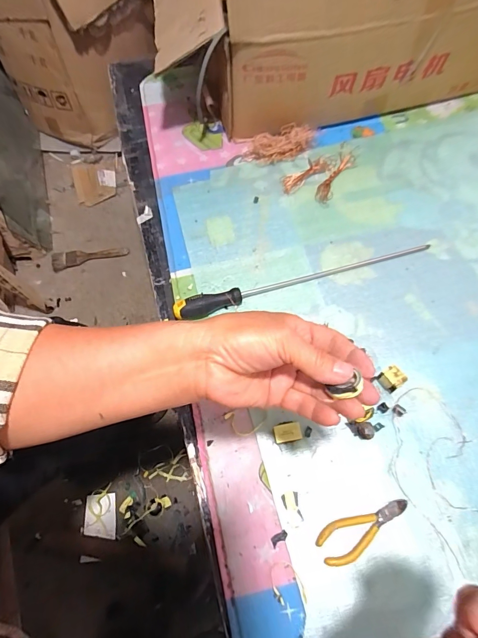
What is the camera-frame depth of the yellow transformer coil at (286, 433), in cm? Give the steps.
Edge pixels: (273, 435), (301, 428)
Actual size across the view ≈ 3.4 cm
Apparent size = √((301 − 273)² + (435 − 428)²) = 29 px
Focal length ≈ 360 px
Distance = focal length × actual size / apparent size = 360 × 3.4 / 29 = 42.2 cm
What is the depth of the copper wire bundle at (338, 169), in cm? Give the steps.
Edge pixels: (351, 151), (318, 202)
Actual size across the view ≈ 10.6 cm
Apparent size = √((351 − 318)² + (202 − 151)²) = 61 px
Distance = focal length × actual size / apparent size = 360 × 10.6 / 61 = 62.6 cm
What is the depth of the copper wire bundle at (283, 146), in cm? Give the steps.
Edge pixels: (242, 157), (315, 133)
Actual size across the view ≈ 13.6 cm
Apparent size = √((315 − 242)² + (157 − 133)²) = 77 px
Distance = focal length × actual size / apparent size = 360 × 13.6 / 77 = 63.6 cm
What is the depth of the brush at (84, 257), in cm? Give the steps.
Edge pixels: (52, 268), (128, 249)
Actual size across the view ≈ 20.2 cm
Apparent size = √((128 − 52)² + (268 − 249)²) = 78 px
Distance = focal length × actual size / apparent size = 360 × 20.2 / 78 = 93.2 cm
